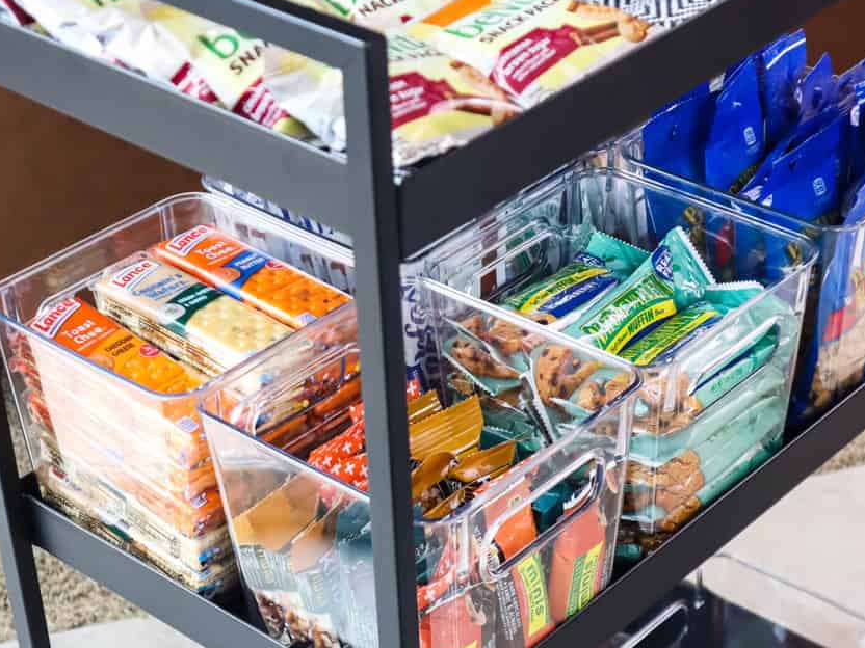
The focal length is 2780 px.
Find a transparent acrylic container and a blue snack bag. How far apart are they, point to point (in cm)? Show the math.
Transparent acrylic container: pixel (459, 550), depth ≈ 131.4 cm
Blue snack bag: pixel (856, 290), depth ≈ 148.4 cm
Offset in the image plane ≈ 25.2 cm
Depth offset = 148.4 - 131.4 = 17.0 cm
Straight-line distance = √(offset in the image plane² + depth offset²) = √(25.2² + 17.0²) = 30.4 cm
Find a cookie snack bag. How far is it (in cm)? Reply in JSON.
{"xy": [527, 34], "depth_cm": 124.9}
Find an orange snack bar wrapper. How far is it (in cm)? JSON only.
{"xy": [250, 275], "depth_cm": 145.6}
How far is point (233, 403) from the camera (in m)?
1.371
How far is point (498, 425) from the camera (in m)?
1.450
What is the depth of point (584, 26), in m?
1.259
